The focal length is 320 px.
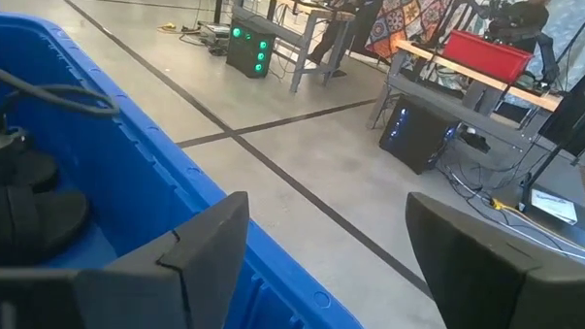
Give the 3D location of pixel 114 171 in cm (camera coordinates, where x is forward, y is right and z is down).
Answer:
(31.1, -17.7, 0.7)

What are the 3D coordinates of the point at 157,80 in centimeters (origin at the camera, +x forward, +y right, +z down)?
(274.7, -119.1, -74.5)

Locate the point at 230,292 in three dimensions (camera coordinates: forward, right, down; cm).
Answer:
(9.1, -1.8, 3.7)

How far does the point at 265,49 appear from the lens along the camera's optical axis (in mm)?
3176

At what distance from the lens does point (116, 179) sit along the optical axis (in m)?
0.31

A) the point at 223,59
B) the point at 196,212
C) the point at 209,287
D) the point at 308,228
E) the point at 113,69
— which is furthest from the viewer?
the point at 223,59

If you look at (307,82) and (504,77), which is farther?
(307,82)

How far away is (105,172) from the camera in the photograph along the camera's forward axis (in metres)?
0.34

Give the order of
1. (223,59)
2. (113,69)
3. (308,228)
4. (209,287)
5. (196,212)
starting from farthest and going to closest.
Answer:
(223,59) → (113,69) → (308,228) → (196,212) → (209,287)

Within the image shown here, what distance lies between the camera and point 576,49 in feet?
11.89

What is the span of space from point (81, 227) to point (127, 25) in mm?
4047

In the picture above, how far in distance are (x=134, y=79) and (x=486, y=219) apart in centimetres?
300.4

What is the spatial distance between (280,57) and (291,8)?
0.76 metres

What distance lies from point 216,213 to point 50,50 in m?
0.42

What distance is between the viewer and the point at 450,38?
2367 mm

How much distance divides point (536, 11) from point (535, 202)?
1.46 meters

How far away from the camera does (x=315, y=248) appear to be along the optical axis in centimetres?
160.8

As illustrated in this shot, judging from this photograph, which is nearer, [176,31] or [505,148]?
[505,148]

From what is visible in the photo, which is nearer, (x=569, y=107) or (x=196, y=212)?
(x=196, y=212)

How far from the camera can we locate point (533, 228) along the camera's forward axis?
224.3 centimetres

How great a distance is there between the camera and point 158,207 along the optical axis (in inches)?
9.98

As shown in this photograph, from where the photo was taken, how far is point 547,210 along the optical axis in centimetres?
224.7

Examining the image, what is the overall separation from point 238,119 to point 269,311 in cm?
239.9
